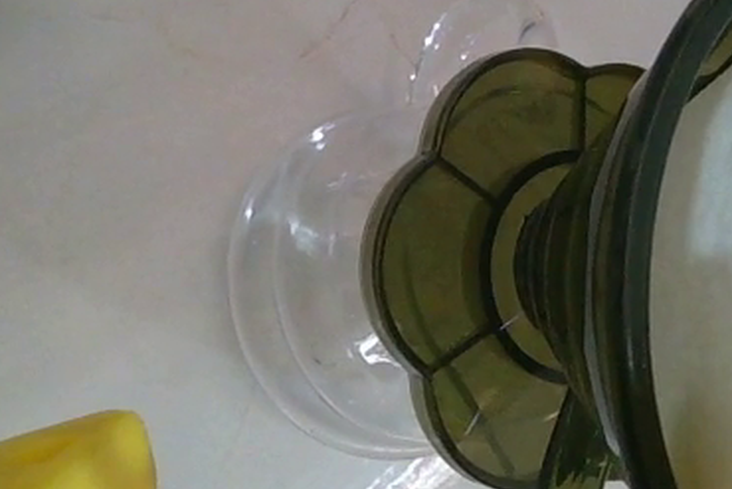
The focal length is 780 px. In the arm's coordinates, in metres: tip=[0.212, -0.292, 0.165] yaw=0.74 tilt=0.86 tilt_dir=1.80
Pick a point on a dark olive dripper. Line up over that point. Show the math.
Dark olive dripper: pixel (477, 260)
Where the gripper would land: (175, 413)
Error right in the picture ≈ 0.037 m
Error up in the picture ≈ 0.031 m
Picture right, in the arm's axes = (cos(yaw), sin(yaw)) = (cos(0.74), sin(0.74)) = (0.738, 0.674)
Picture up, in the arm's axes = (-sin(yaw), cos(yaw)) = (-0.674, 0.738)
Move = error right × picture right + error up × picture up = 0.037 × (0.738, 0.674) + 0.031 × (-0.674, 0.738) = (0.006, 0.048) m
Target = tip + move = (0.212, -0.292) + (0.006, 0.048) = (0.218, -0.244) m
Distance to move = √(0.006² + 0.048²) = 0.048 m
Lined up before the move (within 0.02 m)? 0.048 ≥ 0.02, so no
